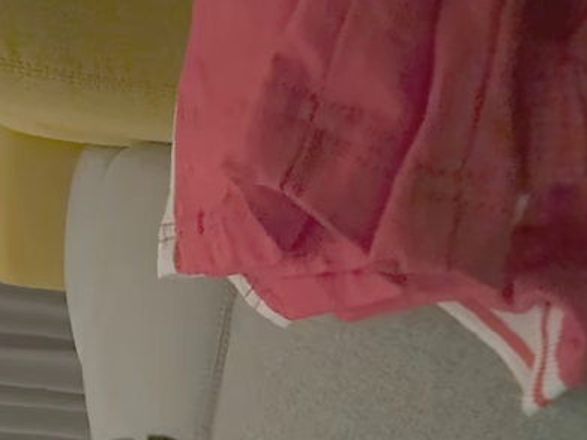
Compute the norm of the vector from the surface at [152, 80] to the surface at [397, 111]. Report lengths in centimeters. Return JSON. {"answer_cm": 42.9}
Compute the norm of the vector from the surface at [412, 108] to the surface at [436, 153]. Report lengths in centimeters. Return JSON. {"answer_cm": 1.0}
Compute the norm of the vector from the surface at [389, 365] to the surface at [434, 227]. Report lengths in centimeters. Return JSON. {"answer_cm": 12.0}
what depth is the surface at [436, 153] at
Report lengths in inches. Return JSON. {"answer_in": 5.3}
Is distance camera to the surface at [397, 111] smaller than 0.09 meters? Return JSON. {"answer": false}
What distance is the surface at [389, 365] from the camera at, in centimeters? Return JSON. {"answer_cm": 24.6}
